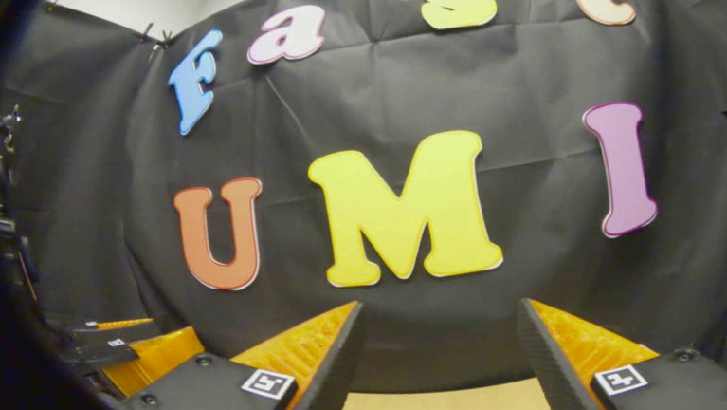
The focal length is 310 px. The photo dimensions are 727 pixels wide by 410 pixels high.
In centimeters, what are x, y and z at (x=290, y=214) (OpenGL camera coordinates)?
(-19.1, -2.8, -77.6)

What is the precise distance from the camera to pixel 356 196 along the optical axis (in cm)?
70.1

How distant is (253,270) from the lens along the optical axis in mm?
806

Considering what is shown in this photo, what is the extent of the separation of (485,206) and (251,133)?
2.291 feet

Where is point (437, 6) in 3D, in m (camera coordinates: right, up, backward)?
(0.186, 0.690, -0.729)

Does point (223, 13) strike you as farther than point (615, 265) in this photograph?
Yes

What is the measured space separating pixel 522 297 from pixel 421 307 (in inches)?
8.77

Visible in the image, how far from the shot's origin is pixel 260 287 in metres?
0.789

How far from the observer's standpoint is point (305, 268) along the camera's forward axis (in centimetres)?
73.7

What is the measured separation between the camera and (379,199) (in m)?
0.683

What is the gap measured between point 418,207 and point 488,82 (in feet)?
1.303

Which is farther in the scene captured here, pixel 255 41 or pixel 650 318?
pixel 255 41

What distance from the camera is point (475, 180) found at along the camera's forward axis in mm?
619

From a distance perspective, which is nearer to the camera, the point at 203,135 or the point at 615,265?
the point at 615,265

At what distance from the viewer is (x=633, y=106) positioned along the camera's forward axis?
18.69 inches

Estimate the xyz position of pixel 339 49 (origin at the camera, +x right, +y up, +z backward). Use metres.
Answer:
(-0.098, 0.524, -0.819)

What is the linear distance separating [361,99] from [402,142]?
18.6cm

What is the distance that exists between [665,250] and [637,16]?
0.802 metres

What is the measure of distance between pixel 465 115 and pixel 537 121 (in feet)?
0.570

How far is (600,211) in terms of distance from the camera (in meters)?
0.513

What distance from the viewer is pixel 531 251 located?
1.859 feet
